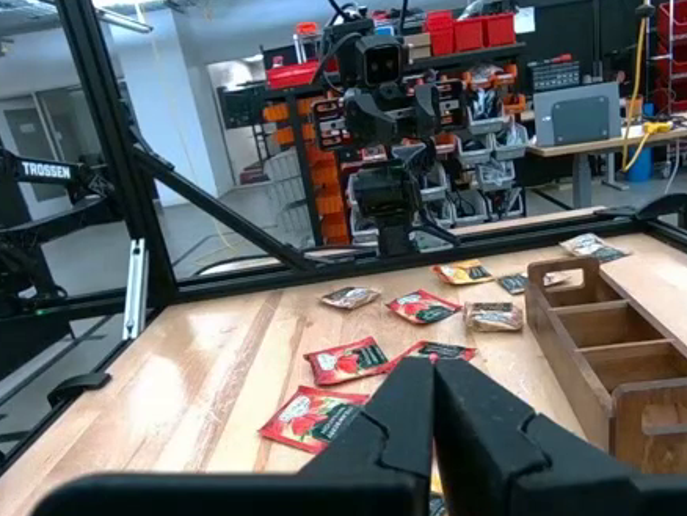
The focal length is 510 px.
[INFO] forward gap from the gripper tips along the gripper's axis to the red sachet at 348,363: 13.3 inches
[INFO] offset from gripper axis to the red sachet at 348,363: Left: 1.7 inches / down: 7.6 inches
